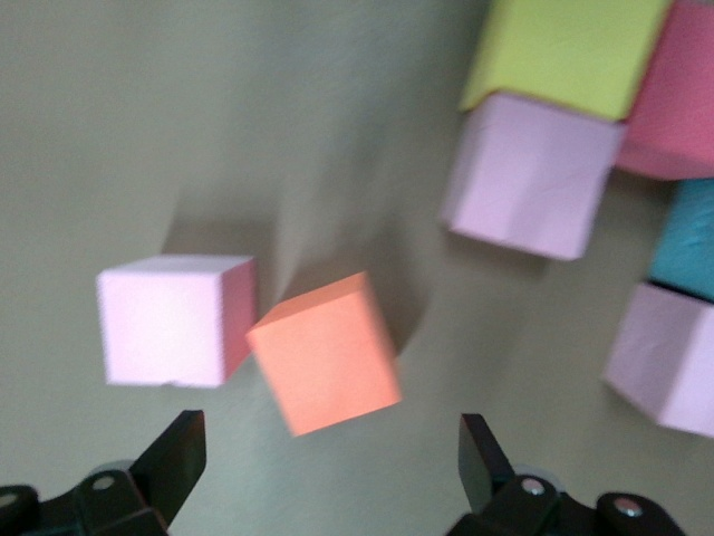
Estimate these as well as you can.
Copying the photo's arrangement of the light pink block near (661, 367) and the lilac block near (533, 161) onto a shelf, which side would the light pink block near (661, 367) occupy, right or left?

right

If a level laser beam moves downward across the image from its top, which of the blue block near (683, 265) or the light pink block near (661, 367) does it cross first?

the blue block

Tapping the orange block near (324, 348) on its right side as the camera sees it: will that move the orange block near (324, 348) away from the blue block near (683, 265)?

yes

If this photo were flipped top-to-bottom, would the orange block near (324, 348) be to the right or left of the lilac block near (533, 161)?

left

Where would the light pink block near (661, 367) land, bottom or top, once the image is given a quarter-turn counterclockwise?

top

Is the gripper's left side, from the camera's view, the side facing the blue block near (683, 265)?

no

